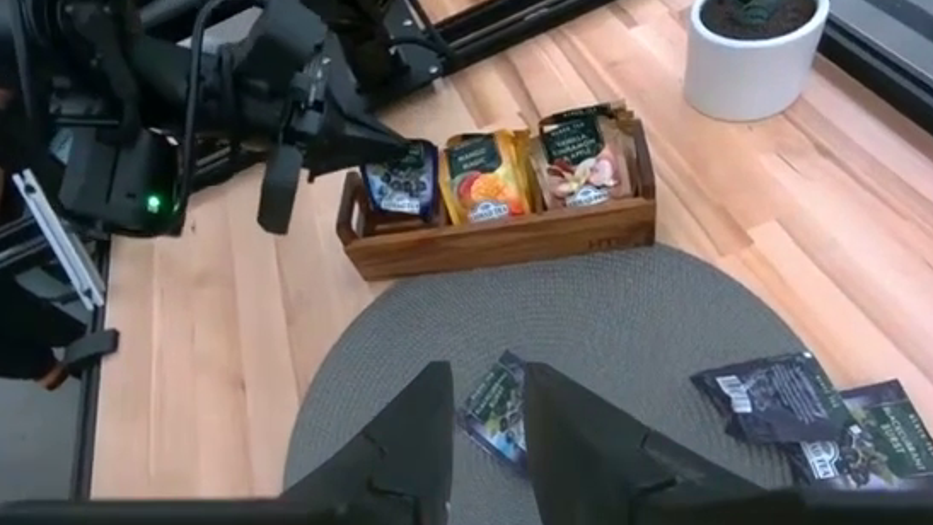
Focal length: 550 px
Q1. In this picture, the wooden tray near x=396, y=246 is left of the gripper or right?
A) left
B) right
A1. A

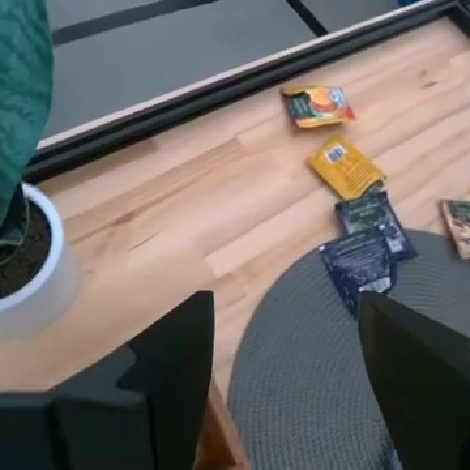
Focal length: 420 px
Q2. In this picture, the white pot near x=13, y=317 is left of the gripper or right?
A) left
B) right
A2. A

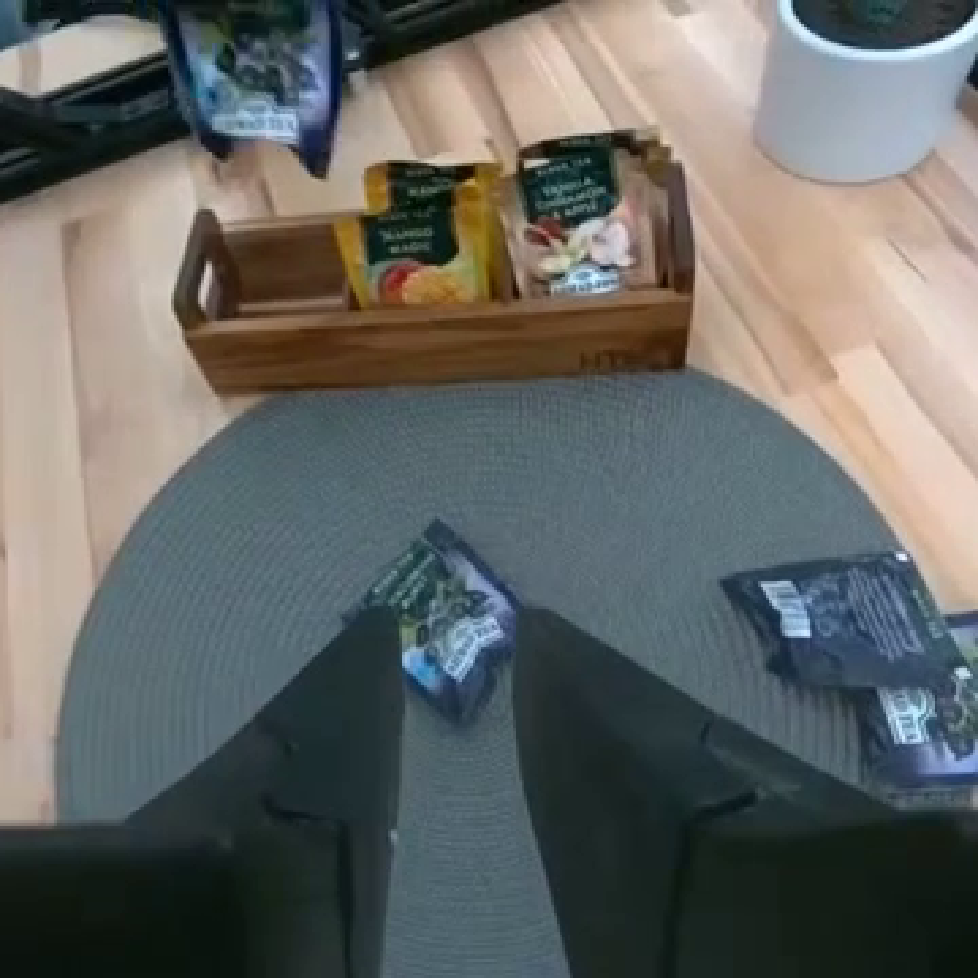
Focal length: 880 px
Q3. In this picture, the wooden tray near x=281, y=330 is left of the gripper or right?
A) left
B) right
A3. A

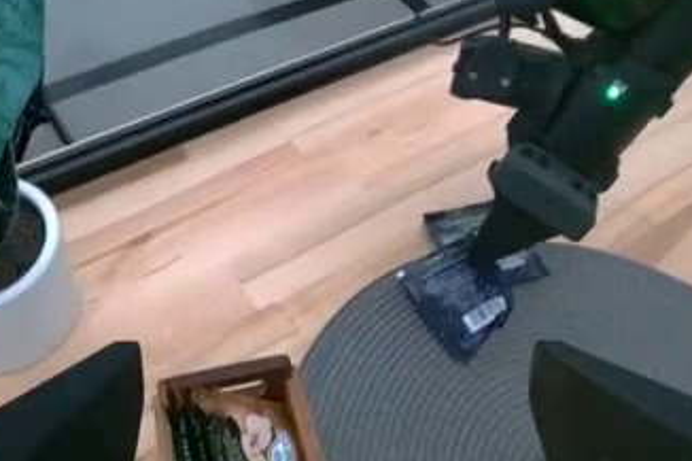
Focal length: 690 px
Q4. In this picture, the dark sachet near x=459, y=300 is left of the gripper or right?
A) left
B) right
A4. B

